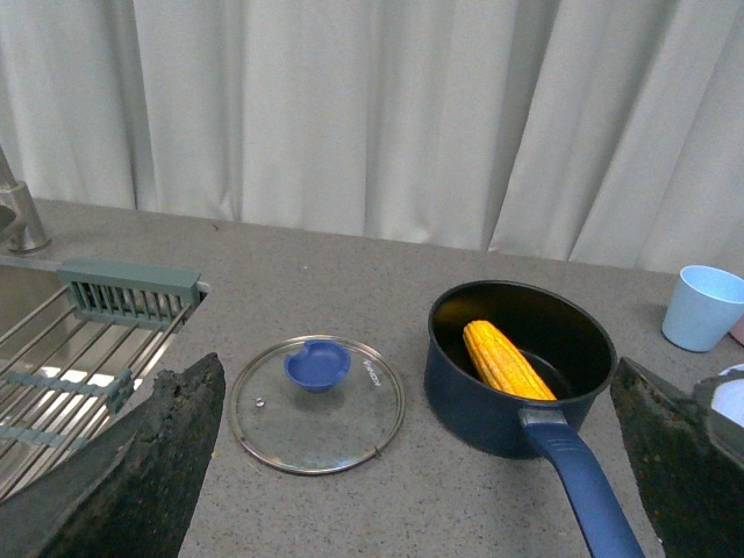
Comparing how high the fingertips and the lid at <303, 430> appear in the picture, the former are higher.
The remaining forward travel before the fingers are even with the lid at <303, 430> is 22 centimeters.
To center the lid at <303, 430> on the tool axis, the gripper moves 7 centimeters left and 26 centimeters down.
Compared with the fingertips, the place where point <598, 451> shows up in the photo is lower.
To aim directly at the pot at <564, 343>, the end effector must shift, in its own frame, down.
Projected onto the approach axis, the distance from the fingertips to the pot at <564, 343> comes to 30 centimeters.
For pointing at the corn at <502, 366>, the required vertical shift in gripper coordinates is down.
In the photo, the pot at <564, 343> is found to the right of the gripper.
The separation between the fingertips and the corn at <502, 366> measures 34 centimeters.
